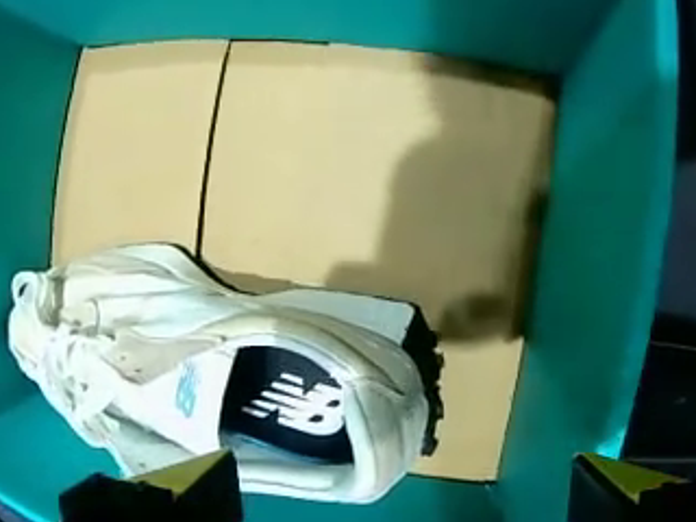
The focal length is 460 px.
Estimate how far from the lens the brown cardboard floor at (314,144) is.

277 millimetres

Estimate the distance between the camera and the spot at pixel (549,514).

161 millimetres

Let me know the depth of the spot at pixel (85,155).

307 millimetres

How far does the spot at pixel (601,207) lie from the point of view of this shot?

167 millimetres

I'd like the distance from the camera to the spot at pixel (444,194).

266 millimetres

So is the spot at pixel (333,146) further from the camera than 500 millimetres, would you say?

nope

